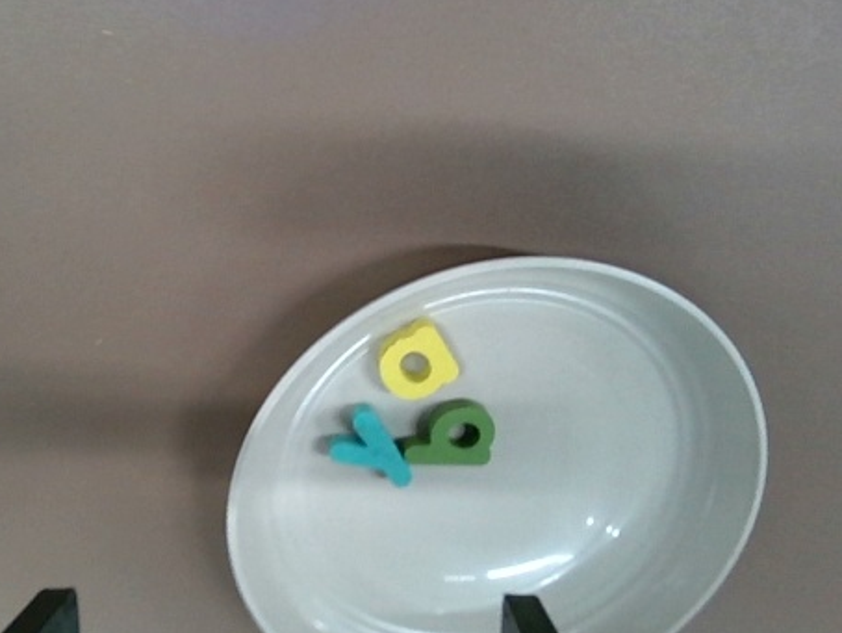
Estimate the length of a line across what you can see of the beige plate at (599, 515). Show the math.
Real size ≈ 19.5 cm
Edge pixels: (232, 572), (758, 396)
Size in the image = √((758 - 232)² + (572 - 396)²) = 555 px
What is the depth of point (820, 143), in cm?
24.1
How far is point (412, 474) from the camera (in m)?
0.270
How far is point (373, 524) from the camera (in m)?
0.277
